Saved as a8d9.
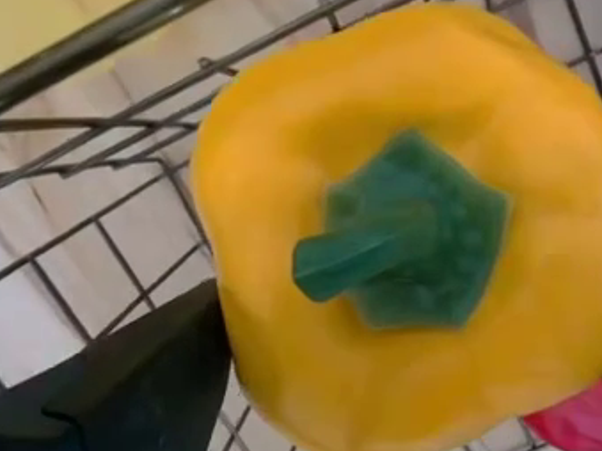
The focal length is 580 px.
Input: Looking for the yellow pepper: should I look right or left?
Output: right
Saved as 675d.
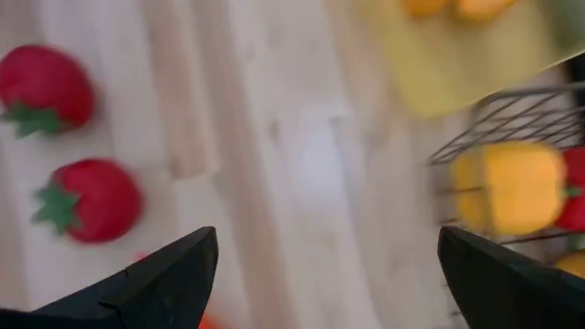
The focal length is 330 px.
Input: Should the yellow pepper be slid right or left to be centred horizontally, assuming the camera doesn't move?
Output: left
